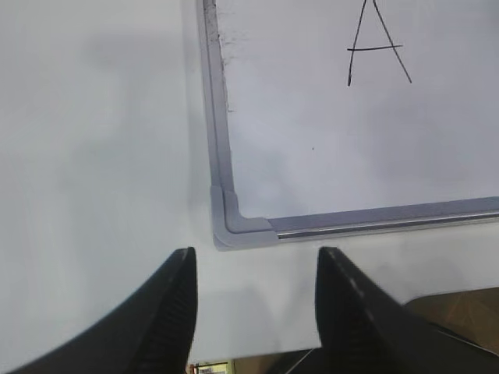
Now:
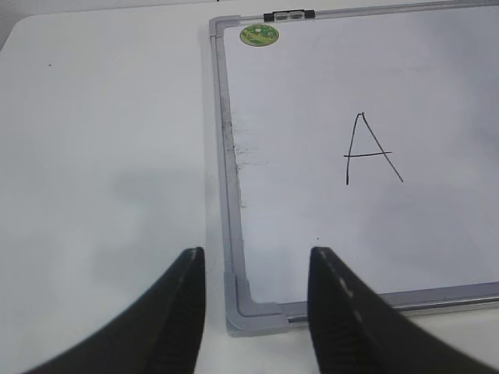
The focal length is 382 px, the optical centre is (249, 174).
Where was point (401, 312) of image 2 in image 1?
[394, 228]
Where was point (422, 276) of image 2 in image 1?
[419, 190]
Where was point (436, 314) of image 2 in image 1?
[429, 228]
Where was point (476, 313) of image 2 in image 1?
[470, 228]
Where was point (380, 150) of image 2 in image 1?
[389, 43]
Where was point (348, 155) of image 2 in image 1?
[353, 48]
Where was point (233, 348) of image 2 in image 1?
[221, 262]
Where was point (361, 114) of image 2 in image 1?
out of view
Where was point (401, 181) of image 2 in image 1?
[410, 82]
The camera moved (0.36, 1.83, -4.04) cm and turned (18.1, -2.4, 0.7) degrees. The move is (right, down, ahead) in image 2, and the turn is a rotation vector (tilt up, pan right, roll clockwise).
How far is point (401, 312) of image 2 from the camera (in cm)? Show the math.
In image 1: (394, 228)
Lens distortion: small
Without the rotation = (394, 228) rotated by (-18.1, 2.4, -0.7) degrees = (430, 362)
Disparity in y = 362 - 312 = 50 px
Pixels from centre = 362 - 174 = 188 px
Depth = (focal length * move down - pixels from centre * move ahead) / disparity = (382 * 1.83 - 188 * (-4.04)) / 50 = (699.06 - (-759.52)) / 50 = 1458.58 / 50 = 29.2 cm
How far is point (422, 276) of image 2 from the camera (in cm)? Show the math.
In image 1: (419, 190)
Lens distortion: small
Without the rotation = (419, 190) rotated by (-18.1, 2.4, -0.7) degrees = (452, 316)
Disparity in y = 316 - 276 = 40 px
Pixels from centre = 316 - 174 = 142 px
Depth = (focal length * move down - pixels from centre * move ahead) / disparity = (382 * 1.83 - 142 * (-4.04)) / 40 = (699.06 - (-573.68)) / 40 = 1272.74 / 40 = 31.8 cm
